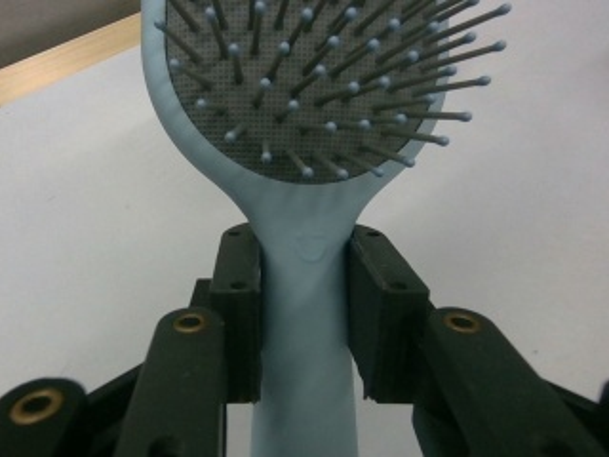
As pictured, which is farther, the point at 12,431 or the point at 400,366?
the point at 400,366

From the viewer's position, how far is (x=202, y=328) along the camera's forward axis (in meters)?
0.068

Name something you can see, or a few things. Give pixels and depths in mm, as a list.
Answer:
- handle (305,315): 91 mm

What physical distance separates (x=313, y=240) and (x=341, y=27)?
43mm

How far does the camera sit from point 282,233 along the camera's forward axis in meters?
0.091

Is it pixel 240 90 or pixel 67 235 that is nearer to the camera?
pixel 240 90

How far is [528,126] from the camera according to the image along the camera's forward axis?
28.1cm

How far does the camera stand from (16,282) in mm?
210

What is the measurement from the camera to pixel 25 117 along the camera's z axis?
292mm

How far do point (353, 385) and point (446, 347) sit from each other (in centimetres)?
3.6

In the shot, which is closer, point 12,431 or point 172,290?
point 12,431

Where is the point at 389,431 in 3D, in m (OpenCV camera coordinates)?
(0.034, 0.084, 0.173)

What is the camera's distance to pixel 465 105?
29.3cm

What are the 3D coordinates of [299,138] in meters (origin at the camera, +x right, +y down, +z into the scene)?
(-0.001, -0.019, 0.087)

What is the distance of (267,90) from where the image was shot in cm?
8.3

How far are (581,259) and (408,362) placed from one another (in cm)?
18.8

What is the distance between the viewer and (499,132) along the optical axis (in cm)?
27.7

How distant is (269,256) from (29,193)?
230mm
